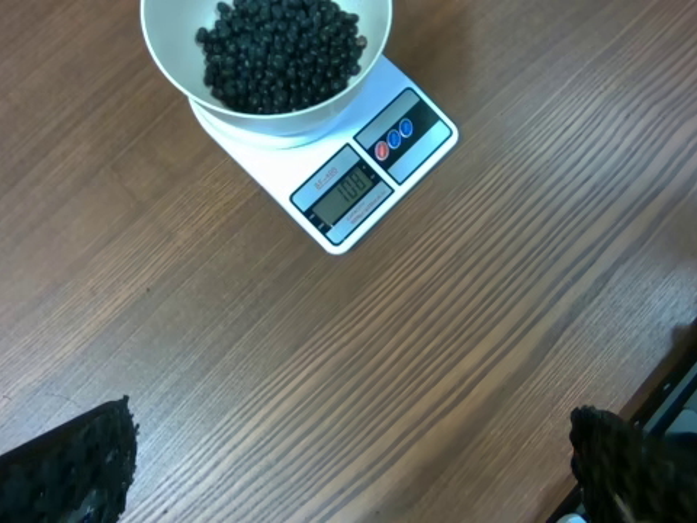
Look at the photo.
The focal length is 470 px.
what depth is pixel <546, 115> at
16.3 inches
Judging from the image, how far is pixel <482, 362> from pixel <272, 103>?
10.2 inches
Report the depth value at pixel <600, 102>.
16.4 inches
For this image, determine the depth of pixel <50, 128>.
15.9 inches
